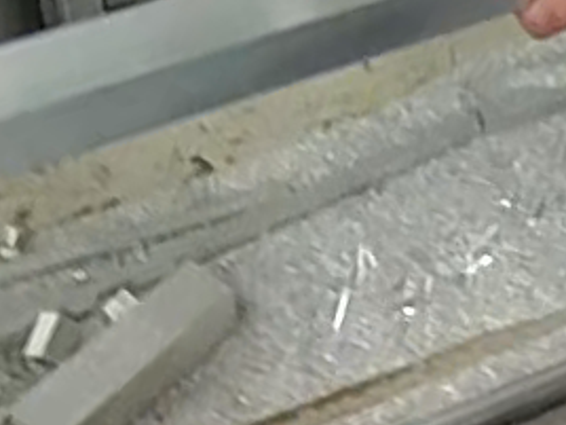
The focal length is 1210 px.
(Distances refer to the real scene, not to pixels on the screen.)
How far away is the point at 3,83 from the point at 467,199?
614 mm

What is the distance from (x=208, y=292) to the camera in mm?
988

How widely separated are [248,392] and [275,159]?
22.8 centimetres

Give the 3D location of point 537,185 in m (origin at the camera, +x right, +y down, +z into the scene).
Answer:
(0.231, -0.025, 1.089)

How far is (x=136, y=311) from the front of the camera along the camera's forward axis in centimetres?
98.7

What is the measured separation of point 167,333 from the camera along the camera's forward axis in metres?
0.987

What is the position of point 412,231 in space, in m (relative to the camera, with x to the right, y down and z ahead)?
(0.114, 0.017, 1.064)

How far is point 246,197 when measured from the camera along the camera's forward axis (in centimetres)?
109.9

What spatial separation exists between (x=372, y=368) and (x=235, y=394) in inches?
4.44

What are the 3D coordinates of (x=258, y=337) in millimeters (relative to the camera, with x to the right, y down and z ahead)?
(-20, 104, 1027)

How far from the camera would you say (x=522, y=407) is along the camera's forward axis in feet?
2.829

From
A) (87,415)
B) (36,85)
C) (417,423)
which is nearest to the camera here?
(36,85)

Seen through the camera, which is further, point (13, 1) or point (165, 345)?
point (13, 1)

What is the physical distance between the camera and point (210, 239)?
1.101m

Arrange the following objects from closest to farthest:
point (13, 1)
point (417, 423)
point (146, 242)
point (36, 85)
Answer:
point (36, 85), point (417, 423), point (146, 242), point (13, 1)

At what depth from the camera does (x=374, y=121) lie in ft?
3.701

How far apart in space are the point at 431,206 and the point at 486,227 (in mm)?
54

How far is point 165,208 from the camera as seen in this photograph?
1.105 m

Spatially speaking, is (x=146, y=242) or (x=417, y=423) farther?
(x=146, y=242)

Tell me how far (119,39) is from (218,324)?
48.6 cm

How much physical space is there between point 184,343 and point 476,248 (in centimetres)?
26.2

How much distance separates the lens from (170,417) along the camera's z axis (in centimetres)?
98.1

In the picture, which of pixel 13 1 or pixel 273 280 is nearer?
pixel 273 280
